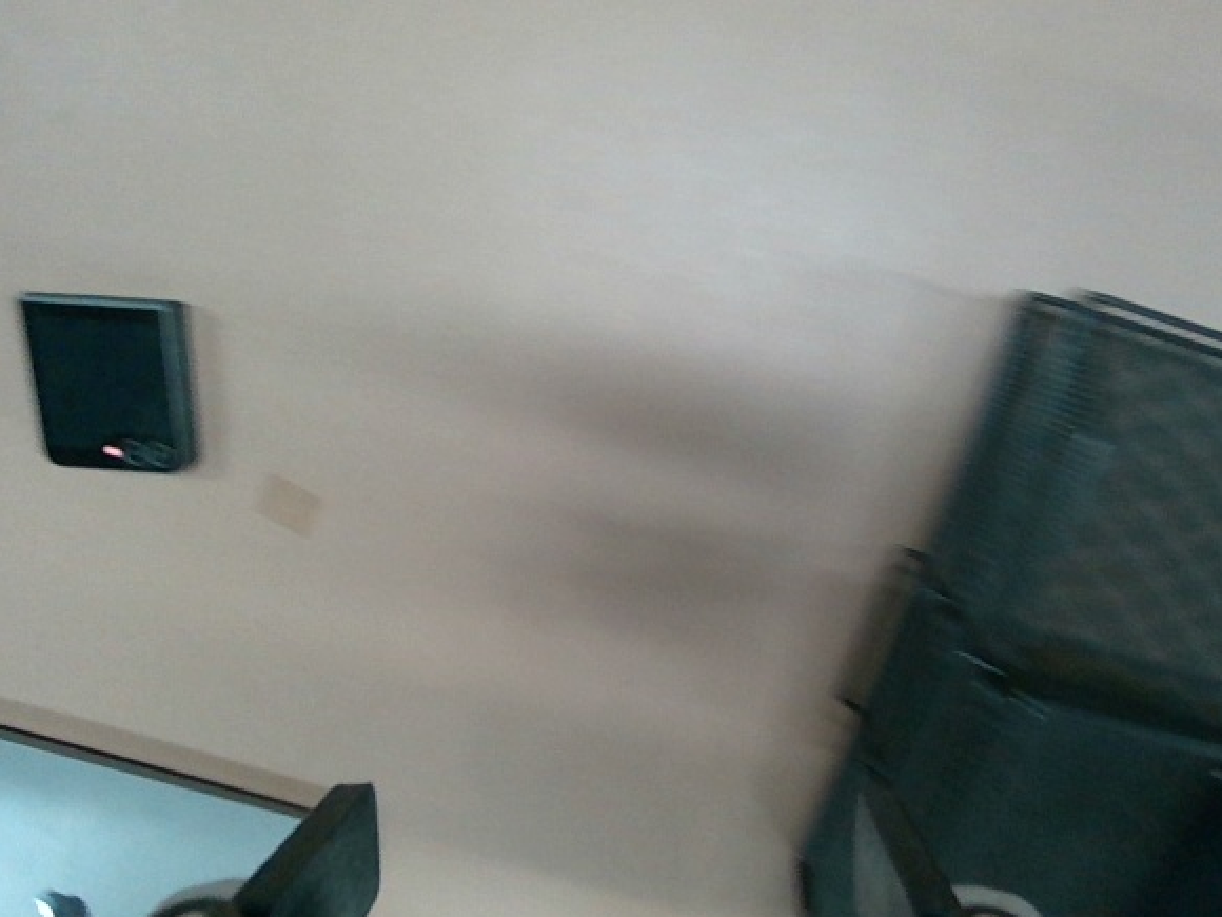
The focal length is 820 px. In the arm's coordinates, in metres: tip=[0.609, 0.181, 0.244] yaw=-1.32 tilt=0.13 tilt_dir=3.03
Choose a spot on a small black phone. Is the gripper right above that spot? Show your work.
Small black phone: pixel (108, 357)
Spot straight below the gripper: (673, 510)
Error right in the image: about -0.274 m
Error up in the image: about 0.078 m
Image right, in the arm's axes = (cos(yaw), sin(yaw)) = (cos(-1.32), sin(-1.32)) = (0.248, -0.969)
Image up, in the arm's axes = (-sin(yaw), cos(yaw)) = (0.969, 0.248)
Move = error right * image right + error up * image up = -0.274 * (0.248, -0.969) + 0.078 * (0.969, 0.248) = (0.008, 0.285) m
Goal = tip + move = (0.609, 0.181) + (0.008, 0.285) = (0.617, 0.466) m
Length of the move = sqrt(0.008^2 + 0.285^2) = 0.285 m
Lined up (within 0.02 m)? 0.285 >= 0.02, so no
